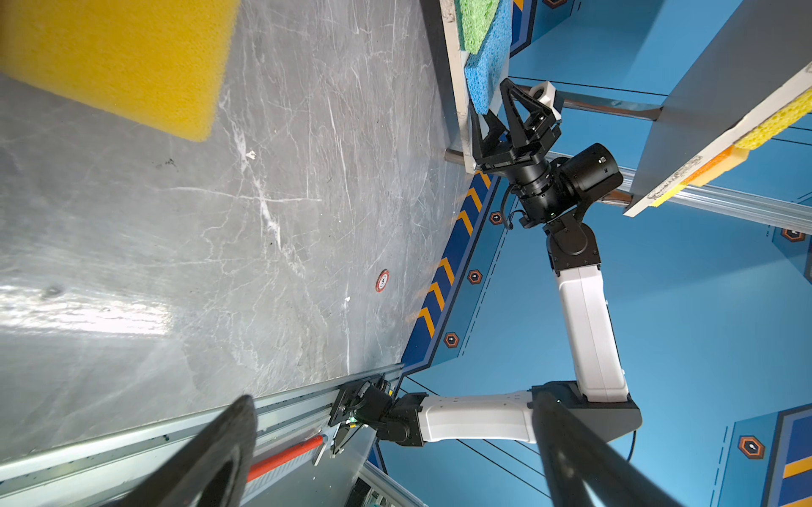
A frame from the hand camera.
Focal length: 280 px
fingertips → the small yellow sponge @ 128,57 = 17.3 centimetres
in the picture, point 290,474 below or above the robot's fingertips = below
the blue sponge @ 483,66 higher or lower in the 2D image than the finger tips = higher
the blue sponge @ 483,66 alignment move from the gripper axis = right 11.6 centimetres and up 12.0 centimetres
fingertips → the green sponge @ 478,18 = 34.5 centimetres
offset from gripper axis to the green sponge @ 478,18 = right 8.9 centimetres and up 15.4 centimetres
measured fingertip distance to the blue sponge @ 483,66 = 39.2 centimetres
